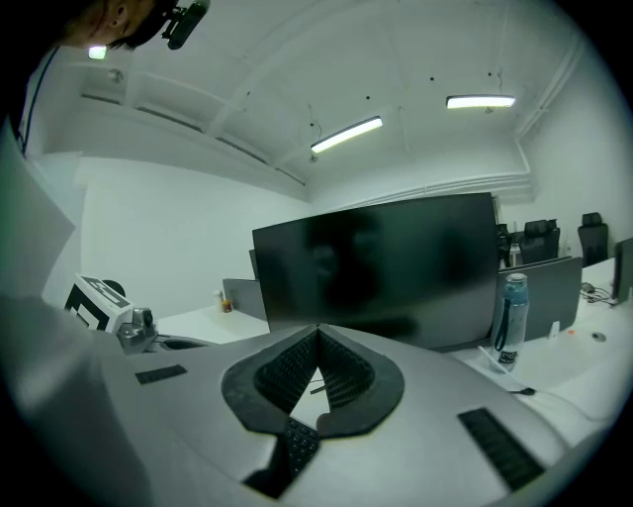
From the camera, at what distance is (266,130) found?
90.42 inches

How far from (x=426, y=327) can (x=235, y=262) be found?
2321mm

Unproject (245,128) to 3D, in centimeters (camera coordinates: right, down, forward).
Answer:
(-136.9, -232.1, 215.2)

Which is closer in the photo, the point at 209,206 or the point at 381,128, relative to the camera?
the point at 209,206

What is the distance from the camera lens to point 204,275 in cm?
163.1

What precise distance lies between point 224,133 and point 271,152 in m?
1.125

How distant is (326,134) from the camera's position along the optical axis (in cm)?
254.6

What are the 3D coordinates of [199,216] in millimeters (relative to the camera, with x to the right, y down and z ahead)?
(-1638, -491, 1696)

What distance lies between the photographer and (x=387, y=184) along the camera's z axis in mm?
2883

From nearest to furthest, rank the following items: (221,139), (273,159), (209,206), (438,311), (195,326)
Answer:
(438,311)
(195,326)
(209,206)
(221,139)
(273,159)

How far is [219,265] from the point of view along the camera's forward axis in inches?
72.10

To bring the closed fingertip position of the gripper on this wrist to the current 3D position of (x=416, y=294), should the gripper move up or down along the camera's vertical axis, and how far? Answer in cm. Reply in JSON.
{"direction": "down", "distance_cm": 3.8}

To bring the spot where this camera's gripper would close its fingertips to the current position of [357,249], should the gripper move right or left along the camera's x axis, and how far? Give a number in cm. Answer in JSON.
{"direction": "right", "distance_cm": 9.0}

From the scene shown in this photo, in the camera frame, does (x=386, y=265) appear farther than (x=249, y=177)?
No

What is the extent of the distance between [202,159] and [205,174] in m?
0.293

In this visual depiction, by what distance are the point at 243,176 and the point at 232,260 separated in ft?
5.242

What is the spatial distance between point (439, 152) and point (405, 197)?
1.238 metres

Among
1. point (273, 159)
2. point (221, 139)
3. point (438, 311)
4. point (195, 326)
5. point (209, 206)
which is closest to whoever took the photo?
point (438, 311)

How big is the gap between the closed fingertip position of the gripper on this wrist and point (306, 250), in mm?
257

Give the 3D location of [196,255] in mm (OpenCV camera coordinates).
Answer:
(-1564, 48, 1592)

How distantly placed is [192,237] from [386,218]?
2191 millimetres

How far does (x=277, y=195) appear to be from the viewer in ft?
10.175

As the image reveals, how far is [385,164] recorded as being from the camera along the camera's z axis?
282.5 centimetres

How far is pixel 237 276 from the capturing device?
6.692ft

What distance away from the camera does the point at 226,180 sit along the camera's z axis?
2.136 m

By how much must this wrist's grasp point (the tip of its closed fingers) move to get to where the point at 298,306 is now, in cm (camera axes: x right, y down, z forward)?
(-4.8, 8.9, 27.1)

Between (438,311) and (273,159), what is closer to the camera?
(438,311)
